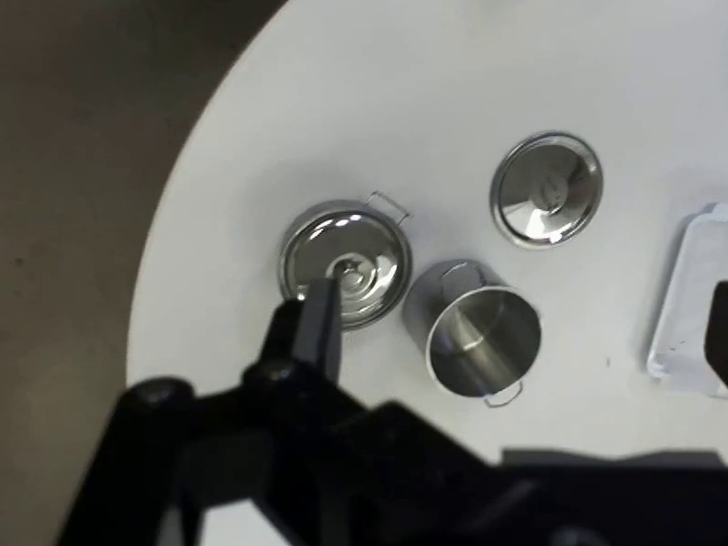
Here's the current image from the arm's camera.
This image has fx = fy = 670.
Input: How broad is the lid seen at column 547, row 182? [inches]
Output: around 3.7 inches
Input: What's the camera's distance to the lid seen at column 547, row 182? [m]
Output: around 0.533 meters
